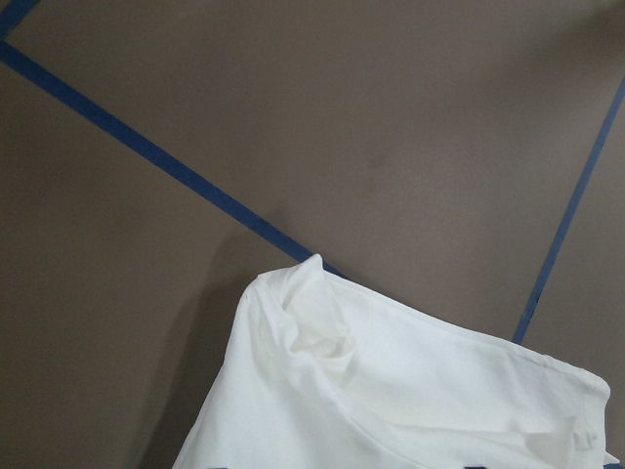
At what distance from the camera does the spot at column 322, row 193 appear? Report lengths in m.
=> 0.304
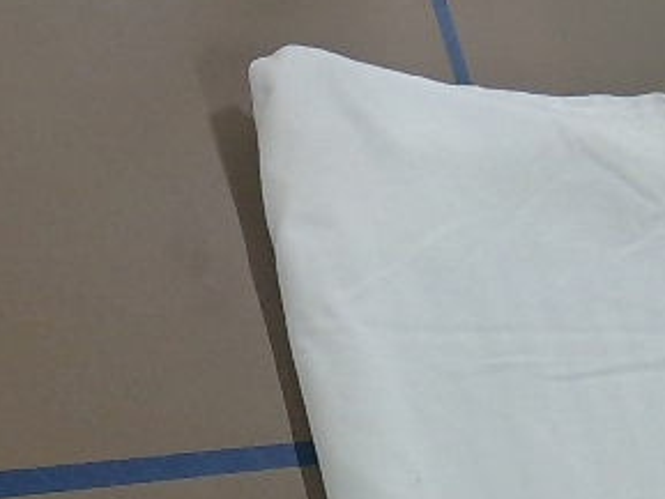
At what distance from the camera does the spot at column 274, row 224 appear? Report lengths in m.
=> 0.472
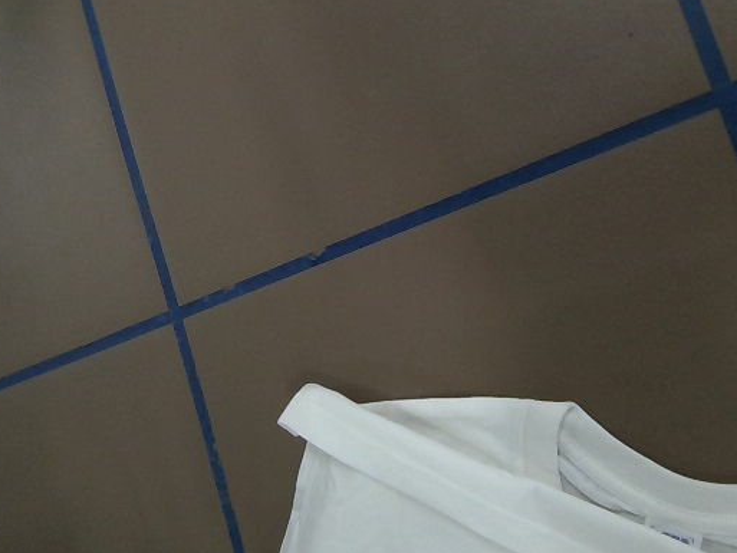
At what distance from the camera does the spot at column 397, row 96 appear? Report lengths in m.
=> 0.429
